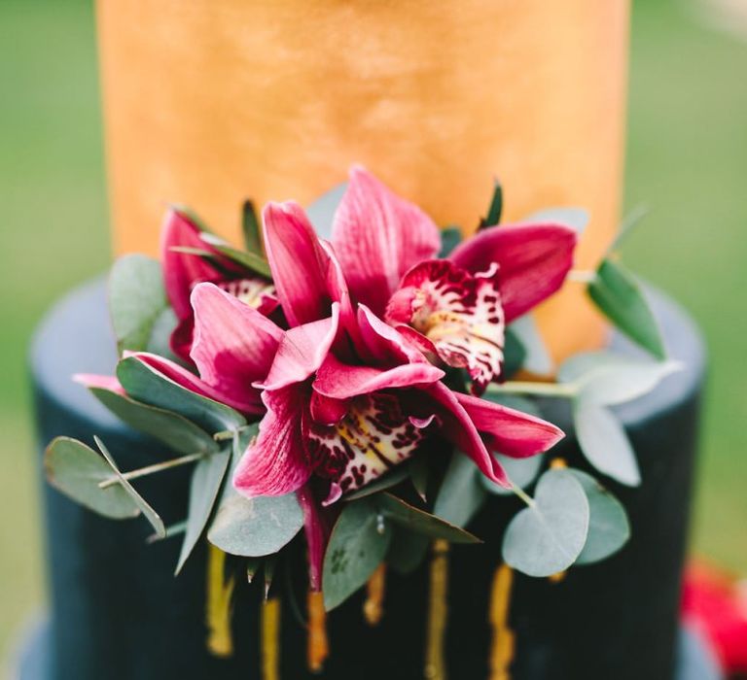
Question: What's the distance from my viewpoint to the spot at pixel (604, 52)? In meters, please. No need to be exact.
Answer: Approximately 0.60 m.

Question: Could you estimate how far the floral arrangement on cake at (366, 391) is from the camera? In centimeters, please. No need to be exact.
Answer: The camera is 47 cm from the floral arrangement on cake at (366, 391).

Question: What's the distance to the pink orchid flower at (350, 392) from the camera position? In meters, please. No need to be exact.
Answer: Roughly 0.48 m from the viewpoint.

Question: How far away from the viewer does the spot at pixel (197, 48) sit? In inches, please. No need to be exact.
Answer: About 23 in.

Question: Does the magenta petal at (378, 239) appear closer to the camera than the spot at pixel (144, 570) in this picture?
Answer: Yes

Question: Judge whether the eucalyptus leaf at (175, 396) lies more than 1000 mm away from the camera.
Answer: No

